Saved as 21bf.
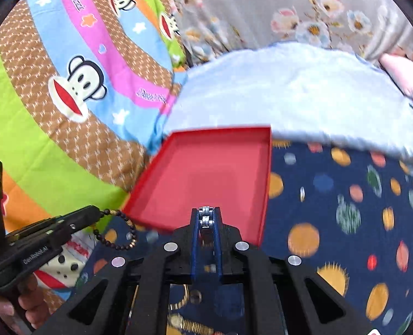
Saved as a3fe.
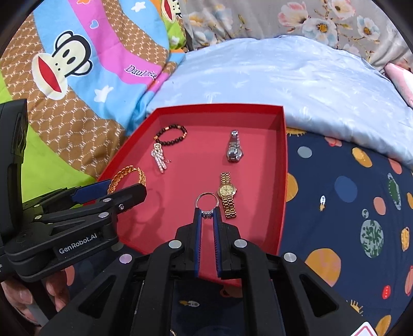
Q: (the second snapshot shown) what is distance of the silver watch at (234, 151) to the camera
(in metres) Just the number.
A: 0.223
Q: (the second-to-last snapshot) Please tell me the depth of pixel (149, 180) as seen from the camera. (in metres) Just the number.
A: 0.350
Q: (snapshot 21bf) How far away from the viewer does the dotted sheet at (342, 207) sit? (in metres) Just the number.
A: 0.209
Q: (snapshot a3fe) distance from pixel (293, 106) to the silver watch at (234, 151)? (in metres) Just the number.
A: 0.138
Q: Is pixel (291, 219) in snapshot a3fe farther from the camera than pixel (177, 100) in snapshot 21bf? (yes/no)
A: no
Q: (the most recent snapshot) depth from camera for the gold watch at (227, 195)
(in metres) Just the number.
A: 0.188
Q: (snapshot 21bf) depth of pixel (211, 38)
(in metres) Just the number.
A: 0.855
